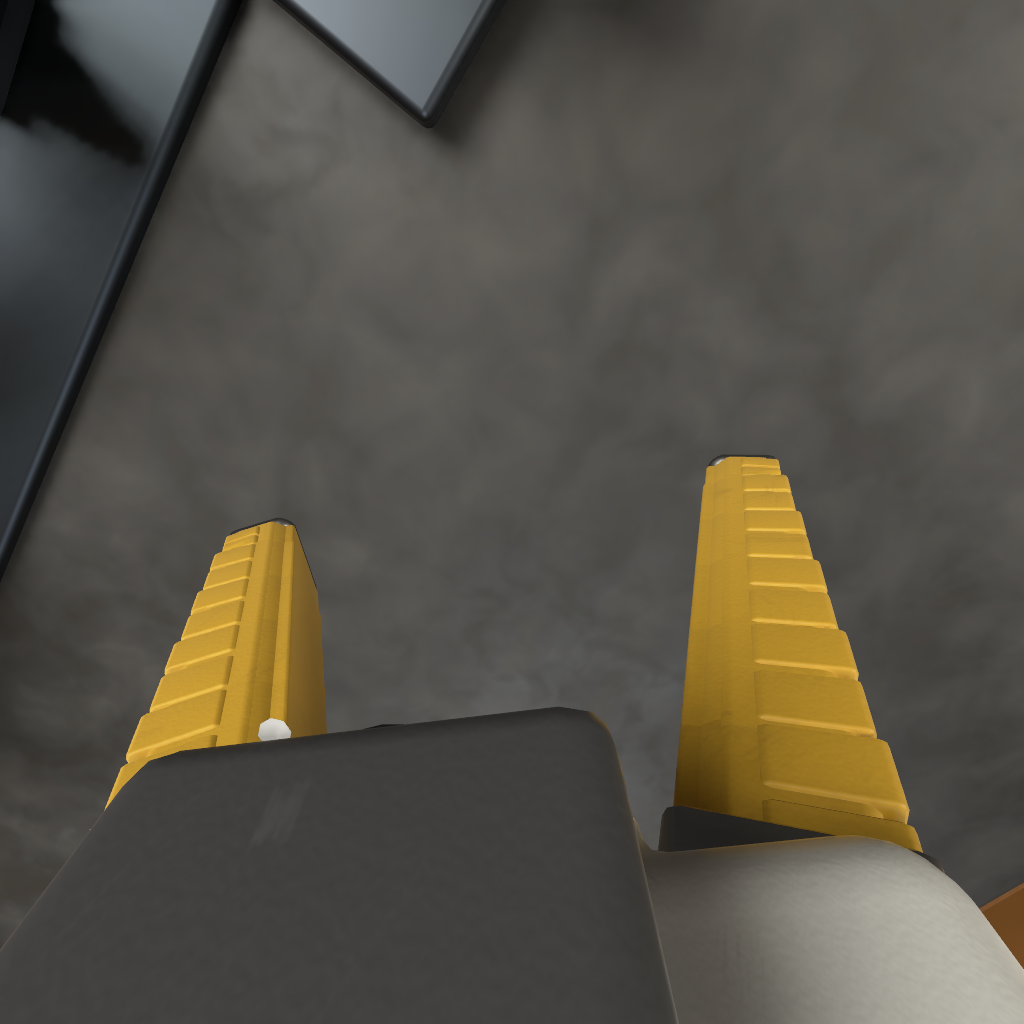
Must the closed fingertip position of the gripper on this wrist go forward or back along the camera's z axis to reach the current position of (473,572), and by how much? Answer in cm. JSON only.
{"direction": "forward", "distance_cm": 13.2}

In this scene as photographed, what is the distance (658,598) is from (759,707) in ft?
0.80

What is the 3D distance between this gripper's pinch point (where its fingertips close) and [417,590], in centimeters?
15.1

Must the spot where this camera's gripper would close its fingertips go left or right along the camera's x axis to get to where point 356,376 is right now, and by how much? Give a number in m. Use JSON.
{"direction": "left", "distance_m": 0.071}

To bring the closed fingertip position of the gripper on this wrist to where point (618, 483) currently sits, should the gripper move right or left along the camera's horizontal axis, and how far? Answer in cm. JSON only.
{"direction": "right", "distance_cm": 5.7}

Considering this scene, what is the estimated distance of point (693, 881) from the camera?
44mm

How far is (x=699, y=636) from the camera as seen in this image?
0.294 ft

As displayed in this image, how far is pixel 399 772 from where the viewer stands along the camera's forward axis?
0.102 ft

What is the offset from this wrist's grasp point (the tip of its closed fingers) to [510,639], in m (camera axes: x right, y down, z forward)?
(0.002, 0.069, 0.150)

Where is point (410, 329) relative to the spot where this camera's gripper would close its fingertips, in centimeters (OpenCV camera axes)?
(-4.3, -8.8, 8.1)

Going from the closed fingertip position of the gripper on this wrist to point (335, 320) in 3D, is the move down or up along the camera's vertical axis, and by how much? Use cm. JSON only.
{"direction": "up", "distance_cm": 9.2}

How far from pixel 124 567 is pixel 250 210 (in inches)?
7.88

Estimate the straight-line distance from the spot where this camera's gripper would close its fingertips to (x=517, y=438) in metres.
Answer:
0.11

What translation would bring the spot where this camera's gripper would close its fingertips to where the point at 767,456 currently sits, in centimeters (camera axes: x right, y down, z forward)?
(7.4, -2.0, -1.8)

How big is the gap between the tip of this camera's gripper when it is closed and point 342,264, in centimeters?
15.1

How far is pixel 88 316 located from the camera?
24.0cm

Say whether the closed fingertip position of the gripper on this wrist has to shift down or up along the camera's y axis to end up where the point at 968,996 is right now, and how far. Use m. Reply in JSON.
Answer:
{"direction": "down", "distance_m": 0.026}

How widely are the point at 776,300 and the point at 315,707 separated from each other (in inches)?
9.73

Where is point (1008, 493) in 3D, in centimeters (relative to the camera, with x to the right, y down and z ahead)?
(25.6, -1.0, 28.2)

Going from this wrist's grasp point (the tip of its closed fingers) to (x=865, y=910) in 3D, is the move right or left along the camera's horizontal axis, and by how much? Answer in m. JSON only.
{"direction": "right", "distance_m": 0.029}
